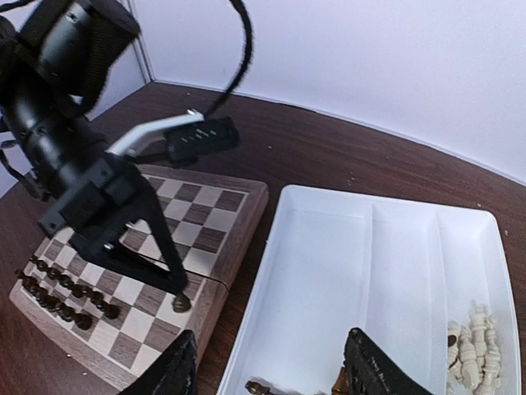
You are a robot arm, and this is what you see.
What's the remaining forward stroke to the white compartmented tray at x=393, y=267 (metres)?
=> 0.162 metres.
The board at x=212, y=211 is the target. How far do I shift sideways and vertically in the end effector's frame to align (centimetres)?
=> Left: 6.8 centimetres; down: 6.4 centimetres.
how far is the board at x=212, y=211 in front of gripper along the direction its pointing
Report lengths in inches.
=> 9.1 inches.
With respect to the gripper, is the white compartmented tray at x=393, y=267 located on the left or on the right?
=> Right.
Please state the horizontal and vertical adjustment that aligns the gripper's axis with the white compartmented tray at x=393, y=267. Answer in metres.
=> Right: 0.137 metres; down: 0.099 metres.
